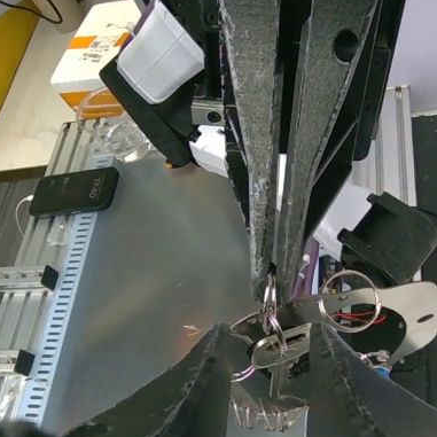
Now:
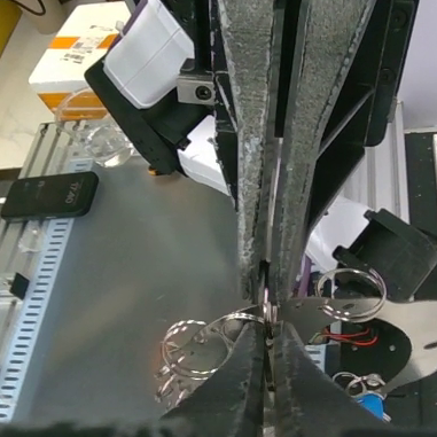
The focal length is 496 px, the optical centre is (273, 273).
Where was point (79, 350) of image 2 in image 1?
[107, 335]
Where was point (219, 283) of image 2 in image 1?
[236, 270]
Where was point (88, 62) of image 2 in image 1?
[104, 60]
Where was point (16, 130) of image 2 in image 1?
[40, 129]
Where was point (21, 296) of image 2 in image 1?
[51, 287]
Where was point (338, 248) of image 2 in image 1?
[343, 231]
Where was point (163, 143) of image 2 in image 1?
[175, 136]
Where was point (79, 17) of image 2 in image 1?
[96, 16]
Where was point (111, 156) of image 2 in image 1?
[130, 151]
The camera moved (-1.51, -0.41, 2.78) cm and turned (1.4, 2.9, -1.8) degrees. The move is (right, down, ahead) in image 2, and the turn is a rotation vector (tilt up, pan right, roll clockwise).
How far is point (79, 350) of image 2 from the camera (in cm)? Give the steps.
Match in image 1: (107, 335)
Lens distortion: small
With the camera's turn undone = (107, 335) rotated by (-1.4, -2.9, 1.8) degrees = (76, 343)
Disparity in y = 343 - 350 = -7 px, too small to triangulate
Depth: about 60.4 cm
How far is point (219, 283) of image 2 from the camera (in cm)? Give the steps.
Match in image 1: (236, 270)
Lens distortion: small
With the camera's turn undone = (236, 270) rotated by (-1.4, -2.9, 1.8) degrees = (211, 281)
Disparity in x = 211 - 219 = -8 px, too small to triangulate
Depth: about 60.8 cm
